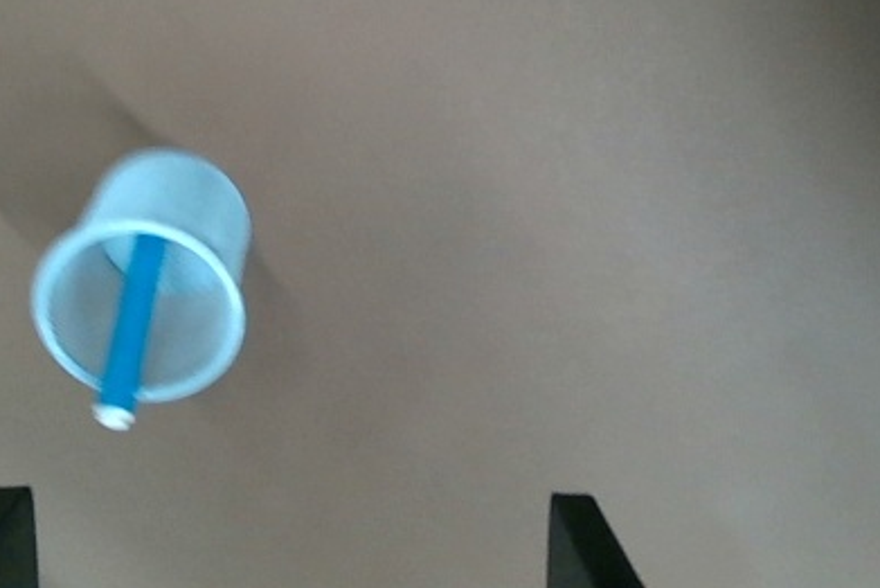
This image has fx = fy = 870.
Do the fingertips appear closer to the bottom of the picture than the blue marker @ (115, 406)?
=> Yes.
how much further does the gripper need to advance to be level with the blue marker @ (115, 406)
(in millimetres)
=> Something like 203 mm.
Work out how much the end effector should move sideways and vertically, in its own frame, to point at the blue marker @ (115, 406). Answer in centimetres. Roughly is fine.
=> Move the gripper 9 cm left and 5 cm down.
